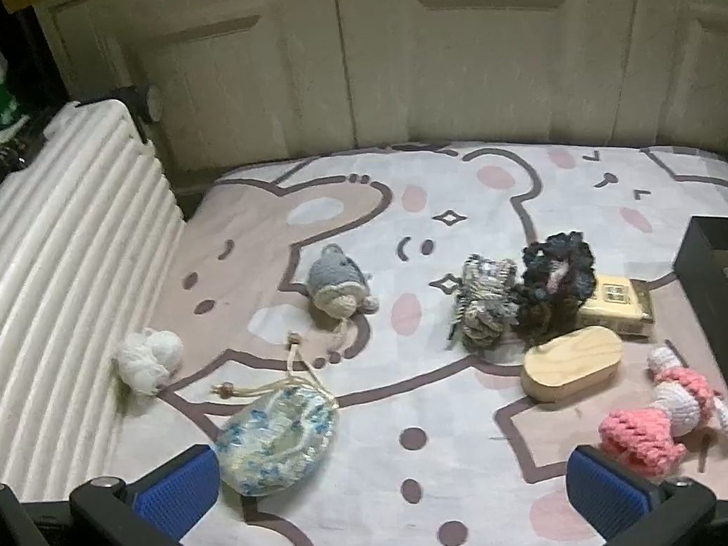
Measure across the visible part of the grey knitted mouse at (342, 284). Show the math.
True size ≈ 5.2 cm
Opposite edges: (314, 304), (361, 271)
Size in the image = √((361 − 314)² + (304 − 271)²) = 57 px
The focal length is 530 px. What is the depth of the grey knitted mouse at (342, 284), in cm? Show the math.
Distance from the camera = focal length × true size ÷ size in the image = 530 × 5.2 ÷ 57 = 48.4 cm
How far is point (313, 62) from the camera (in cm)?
56.8
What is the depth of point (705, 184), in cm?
59.3
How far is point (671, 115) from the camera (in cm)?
60.9
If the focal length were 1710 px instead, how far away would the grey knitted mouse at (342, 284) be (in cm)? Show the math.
Distance from the camera = focal length × true size ÷ size in the image = 1710 × 5.2 ÷ 57 = 156.0 cm
